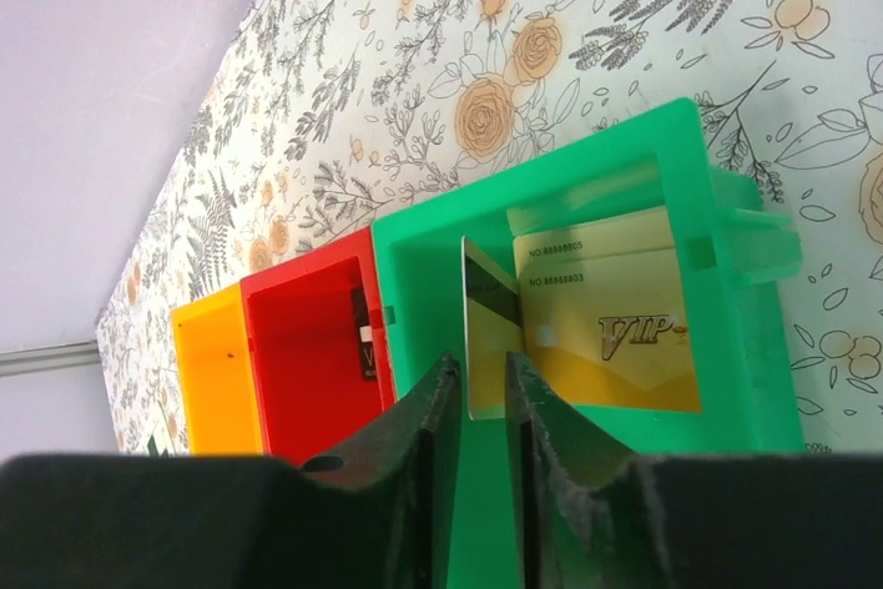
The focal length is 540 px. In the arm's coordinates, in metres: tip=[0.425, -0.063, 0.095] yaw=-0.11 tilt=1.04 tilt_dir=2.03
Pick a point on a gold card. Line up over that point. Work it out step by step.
Gold card: at (612, 315)
Going straight down, the gripper lands at: (603, 337)
Error right in the picture ≈ 0.004 m
Error up in the picture ≈ 0.009 m
Picture right, in the arm's axes = (cos(yaw), sin(yaw)) = (cos(-0.11), sin(-0.11)) = (0.994, -0.110)
Picture up, in the arm's axes = (-sin(yaw), cos(yaw)) = (0.110, 0.994)
Move = error right × picture right + error up × picture up = 0.004 × (0.994, -0.110) + 0.009 × (0.110, 0.994) = (0.005, 0.009) m
Target = tip + move = (0.425, -0.063) + (0.005, 0.009) = (0.430, -0.054) m
Distance to move = √(0.005² + 0.009²) = 0.010 m
Lined up to begin with (within 0.02 m)? 0.010 < 0.02, so yes
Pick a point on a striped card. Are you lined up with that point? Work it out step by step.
Striped card: at (488, 315)
Going straight down, the gripper lands at: (603, 337)
Error right in the picture ≈ -0.021 m
Error up in the picture ≈ 0.010 m
Picture right, in the arm's axes = (cos(yaw), sin(yaw)) = (cos(-0.11), sin(-0.11)) = (0.994, -0.110)
Picture up, in the arm's axes = (-sin(yaw), cos(yaw)) = (0.110, 0.994)
Move = error right × picture right + error up × picture up = -0.021 × (0.994, -0.110) + 0.010 × (0.110, 0.994) = (-0.020, 0.012) m
Target = tip + move = (0.425, -0.063) + (-0.020, 0.012) = (0.405, -0.051) m
Distance to move = √((-0.020)² + 0.012²) = 0.023 m
Lined up (within 0.02 m)? 0.023 ≥ 0.02, so no
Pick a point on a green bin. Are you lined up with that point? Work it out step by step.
Green bin: at (750, 402)
Going straight down, the gripper lands at: (603, 337)
Error right in the picture ≈ 0.066 m
Error up in the picture ≈ -0.004 m
Picture right, in the arm's axes = (cos(yaw), sin(yaw)) = (cos(-0.11), sin(-0.11)) = (0.994, -0.110)
Picture up, in the arm's axes = (-sin(yaw), cos(yaw)) = (0.110, 0.994)
Move = error right × picture right + error up × picture up = 0.066 × (0.994, -0.110) + (-0.004) × (0.110, 0.994) = (0.065, -0.011) m
Target = tip + move = (0.425, -0.063) + (0.065, -0.011) = (0.490, -0.074) m
Distance to move = √(0.065² + (-0.011)²) = 0.066 m
Lined up (within 0.02 m)? 0.066 ≥ 0.02, so no
